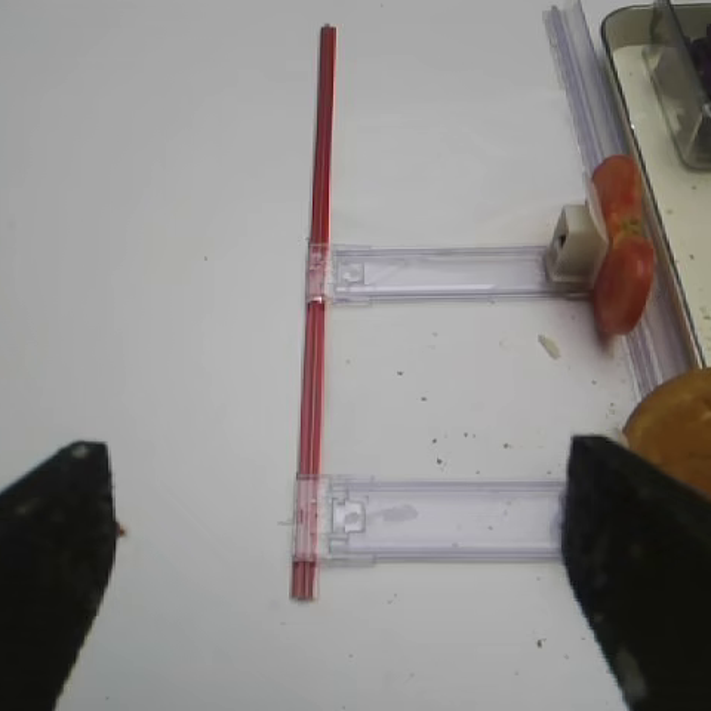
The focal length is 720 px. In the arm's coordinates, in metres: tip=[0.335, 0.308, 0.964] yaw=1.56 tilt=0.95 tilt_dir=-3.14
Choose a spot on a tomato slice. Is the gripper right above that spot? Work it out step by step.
Tomato slice: at (622, 267)
Going straight down, the gripper lands at: (345, 673)
Offset right in the picture ≈ 0.134 m
Offset up in the picture ≈ 0.165 m
Picture right, in the arm's axes = (cos(yaw), sin(yaw)) = (cos(1.56), sin(1.56)) = (0.011, 1.000)
Picture up, in the arm's axes = (-sin(yaw), cos(yaw)) = (-1.000, 0.011)
Move = offset right × picture right + offset up × picture up = 0.134 × (0.011, 1.000) + 0.165 × (-1.000, 0.011) = (-0.164, 0.136) m
Goal = tip + move = (0.335, 0.308) + (-0.164, 0.136) = (0.171, 0.444) m
Length of the move = √((-0.164)² + 0.136²) = 0.213 m
Lined up (within 0.02 m)? 0.213 ≥ 0.02, so no
